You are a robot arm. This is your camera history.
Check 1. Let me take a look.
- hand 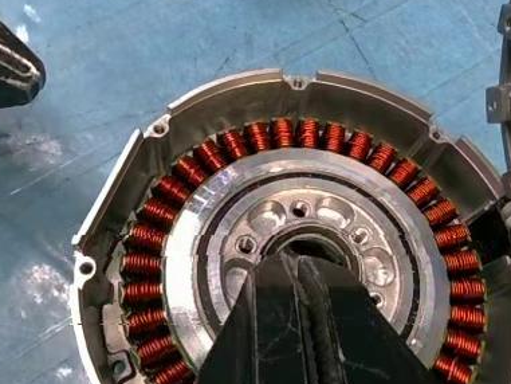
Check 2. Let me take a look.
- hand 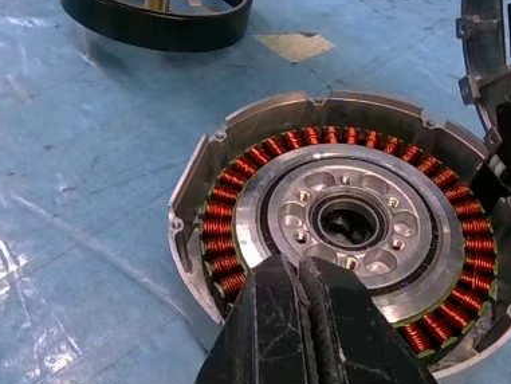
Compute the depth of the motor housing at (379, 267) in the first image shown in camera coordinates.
0.113 m
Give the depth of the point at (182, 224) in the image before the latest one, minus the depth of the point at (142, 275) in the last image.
-0.048 m
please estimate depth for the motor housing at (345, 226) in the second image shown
0.154 m
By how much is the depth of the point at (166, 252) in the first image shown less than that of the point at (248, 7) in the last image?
0.129 m
